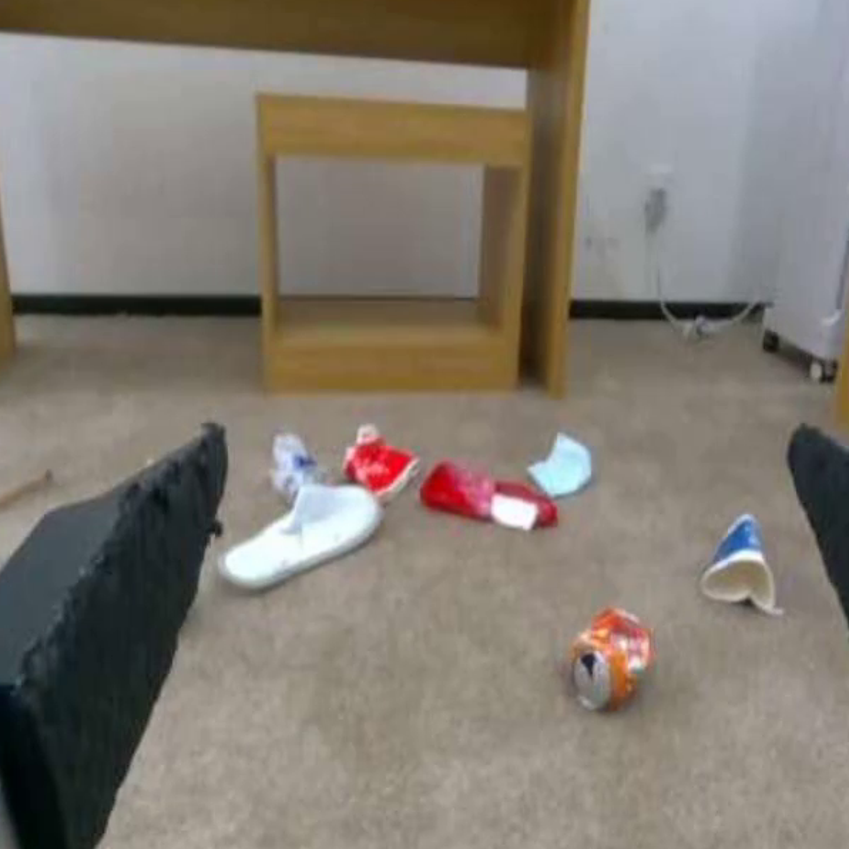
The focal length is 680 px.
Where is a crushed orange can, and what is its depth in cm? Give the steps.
Pixel: (611, 657)
Edge pixels: (573, 642), (642, 680)
Size in the image = √((642 - 573)² + (680 - 642)²) = 79 px
Real size ≈ 8.4 cm
Depth = focal length · real size / size in the image = 680 · 8.4 / 79 = 72.3 cm
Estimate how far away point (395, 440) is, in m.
1.336
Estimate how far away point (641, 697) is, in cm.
78.6
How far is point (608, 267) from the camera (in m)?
2.205
